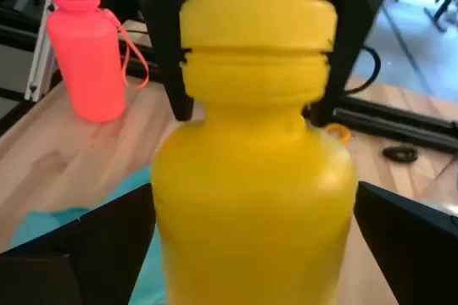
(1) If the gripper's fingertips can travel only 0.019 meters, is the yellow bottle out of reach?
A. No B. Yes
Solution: B
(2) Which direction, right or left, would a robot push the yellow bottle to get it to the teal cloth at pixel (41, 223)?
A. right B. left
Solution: B
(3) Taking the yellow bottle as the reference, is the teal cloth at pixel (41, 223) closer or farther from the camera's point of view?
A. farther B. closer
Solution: A
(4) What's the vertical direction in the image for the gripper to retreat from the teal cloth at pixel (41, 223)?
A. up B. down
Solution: A
